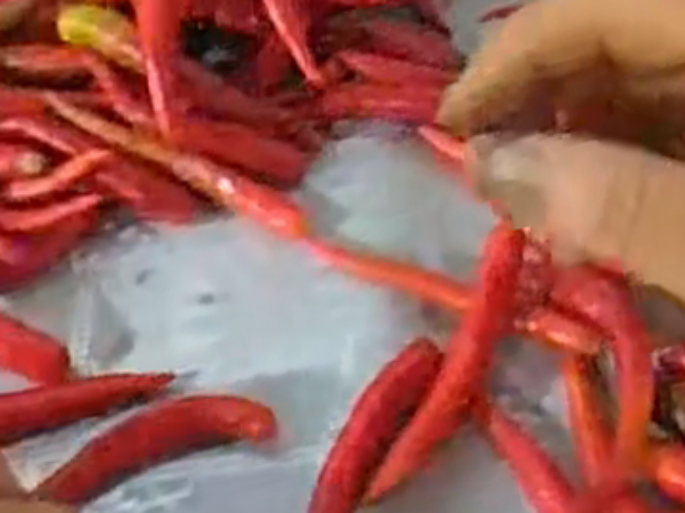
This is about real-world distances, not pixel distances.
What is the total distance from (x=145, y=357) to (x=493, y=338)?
3.23 inches

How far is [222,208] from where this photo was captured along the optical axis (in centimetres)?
34.3

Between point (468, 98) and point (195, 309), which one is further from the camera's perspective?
point (195, 309)

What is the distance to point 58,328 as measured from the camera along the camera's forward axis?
0.332 m

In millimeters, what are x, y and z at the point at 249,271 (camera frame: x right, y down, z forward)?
(-22, 4, 336)

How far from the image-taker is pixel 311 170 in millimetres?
351

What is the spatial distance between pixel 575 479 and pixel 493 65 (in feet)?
0.323

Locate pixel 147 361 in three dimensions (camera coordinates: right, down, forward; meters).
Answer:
(-0.045, 0.025, 0.325)

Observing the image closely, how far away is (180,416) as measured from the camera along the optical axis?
307 mm

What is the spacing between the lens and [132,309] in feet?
1.096

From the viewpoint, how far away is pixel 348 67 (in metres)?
0.365

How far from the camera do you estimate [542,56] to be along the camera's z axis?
244 mm

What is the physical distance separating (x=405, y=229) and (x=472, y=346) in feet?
0.141

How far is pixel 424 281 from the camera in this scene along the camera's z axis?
1.073ft

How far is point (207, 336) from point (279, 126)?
0.059 meters

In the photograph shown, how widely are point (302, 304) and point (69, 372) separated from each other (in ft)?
0.182

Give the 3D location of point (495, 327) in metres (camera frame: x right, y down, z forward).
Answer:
(0.035, 0.016, 0.309)

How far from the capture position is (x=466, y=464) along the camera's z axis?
30.1 cm
